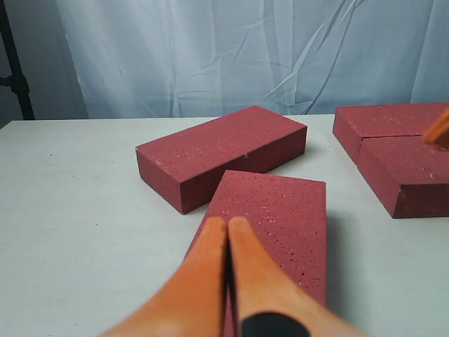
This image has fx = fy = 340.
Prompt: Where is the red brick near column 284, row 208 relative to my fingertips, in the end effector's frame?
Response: right 6.2 cm, down 10.9 cm and forward 21.6 cm

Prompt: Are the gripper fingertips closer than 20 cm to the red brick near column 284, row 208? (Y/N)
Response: N

